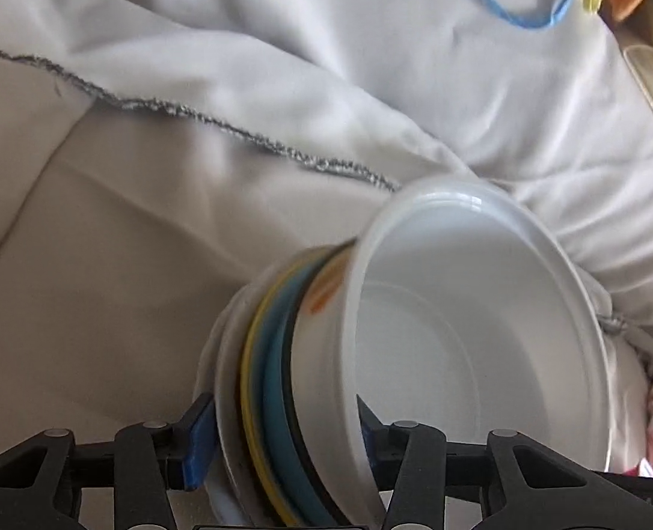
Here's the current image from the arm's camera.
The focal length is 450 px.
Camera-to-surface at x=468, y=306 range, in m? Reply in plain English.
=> About 0.179 meters from the camera.
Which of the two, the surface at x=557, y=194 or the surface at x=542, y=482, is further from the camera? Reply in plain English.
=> The surface at x=557, y=194 lies farther out.
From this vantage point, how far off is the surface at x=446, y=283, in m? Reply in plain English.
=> 0.177 meters.
